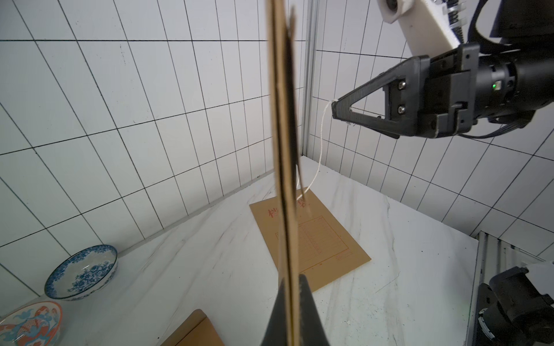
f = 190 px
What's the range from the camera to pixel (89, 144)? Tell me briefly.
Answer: Measured from the camera, pixel (89, 144) is 41.3 cm away.
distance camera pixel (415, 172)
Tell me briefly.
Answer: From the lens, pixel (415, 172) is about 67.9 cm away.
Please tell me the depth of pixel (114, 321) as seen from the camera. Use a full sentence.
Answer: As far as I can tell, pixel (114, 321) is 38.5 cm from the camera.
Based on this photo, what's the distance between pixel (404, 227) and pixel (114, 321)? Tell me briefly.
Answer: Between pixel (404, 227) and pixel (114, 321), the distance is 76.1 cm.
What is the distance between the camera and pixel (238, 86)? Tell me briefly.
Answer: The depth at pixel (238, 86) is 61.3 cm.
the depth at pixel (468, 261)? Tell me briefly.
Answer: Pixel (468, 261) sits 52.6 cm from the camera.
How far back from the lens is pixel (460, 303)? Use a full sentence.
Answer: The estimated depth of pixel (460, 303) from the camera is 44.1 cm.
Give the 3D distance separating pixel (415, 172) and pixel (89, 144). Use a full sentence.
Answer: The direct distance between pixel (415, 172) and pixel (89, 144) works out to 91.5 cm.
